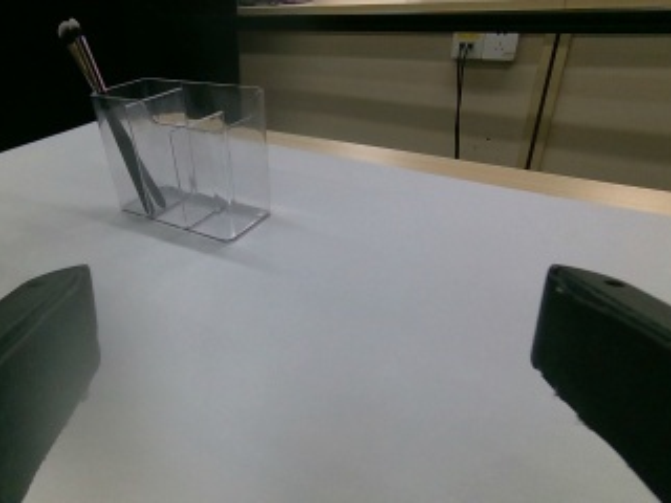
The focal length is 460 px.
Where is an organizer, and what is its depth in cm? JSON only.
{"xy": [183, 128], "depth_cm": 30.6}
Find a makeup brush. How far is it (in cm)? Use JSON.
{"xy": [72, 36], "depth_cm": 33.2}
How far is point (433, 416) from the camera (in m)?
0.199
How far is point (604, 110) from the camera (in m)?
1.223
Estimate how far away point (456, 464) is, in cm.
18.0
